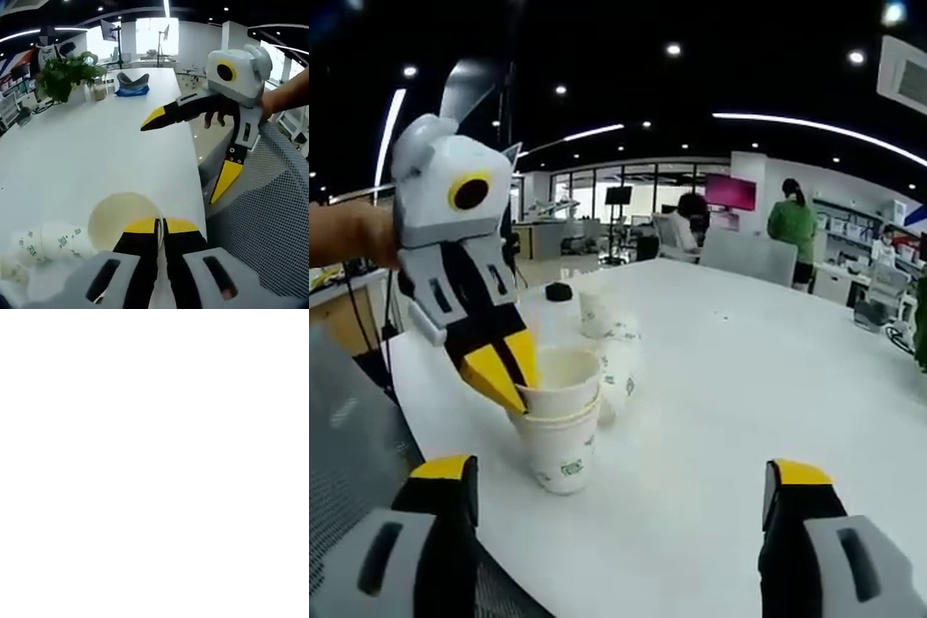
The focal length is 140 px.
How far away from the viewer does point 107,187 sit? Answer: About 10.3 inches
Find how much deeper the potted plant at 65,76 is than the table at 98,148 in this image. Answer: About 3.9 inches
Give me the depth of the white paper cup at 118,218. Answer: About 4.9 inches
Quick one: depth of point 221,164? Answer: About 9.8 inches
Camera distance of point 188,57? Answer: About 146.6 inches
Can you measure the potted plant at 65,76 to the table at 98,148? Answer: About 17.0 inches
